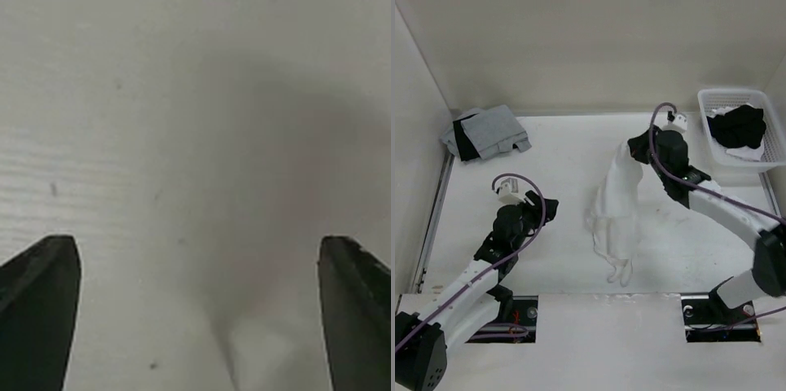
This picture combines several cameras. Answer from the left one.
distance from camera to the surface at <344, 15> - 39.5 cm
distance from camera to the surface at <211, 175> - 31.7 cm
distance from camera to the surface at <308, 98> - 36.4 cm
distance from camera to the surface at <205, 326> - 30.2 cm
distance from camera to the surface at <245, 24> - 34.6 cm
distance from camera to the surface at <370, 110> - 39.4 cm
